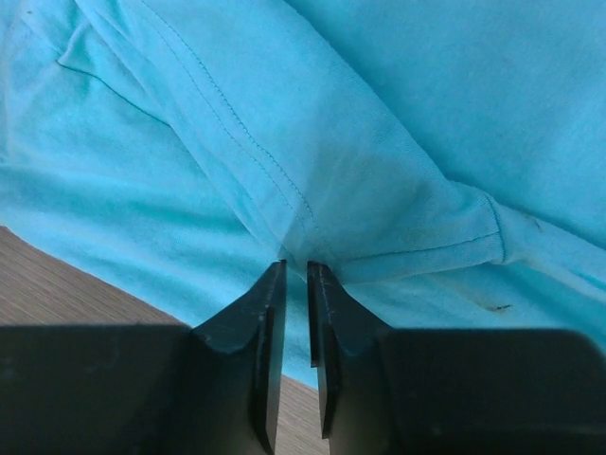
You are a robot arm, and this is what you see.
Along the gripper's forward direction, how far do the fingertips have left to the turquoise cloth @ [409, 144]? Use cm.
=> 1 cm
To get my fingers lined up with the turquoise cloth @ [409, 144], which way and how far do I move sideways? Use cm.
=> right: 3 cm
